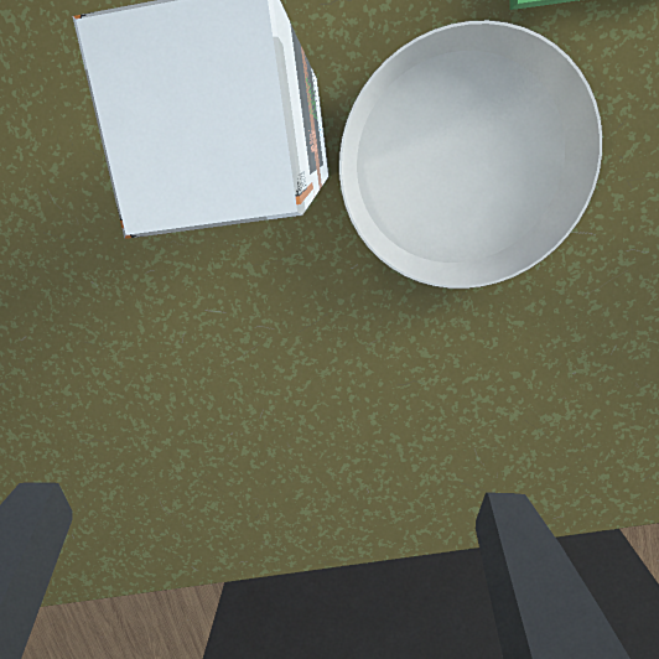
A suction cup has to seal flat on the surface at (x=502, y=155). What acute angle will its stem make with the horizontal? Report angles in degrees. 90
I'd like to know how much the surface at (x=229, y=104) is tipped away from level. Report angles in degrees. 0
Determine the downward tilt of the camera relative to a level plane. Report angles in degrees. 72
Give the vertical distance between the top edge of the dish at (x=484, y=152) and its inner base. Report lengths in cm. 1.8
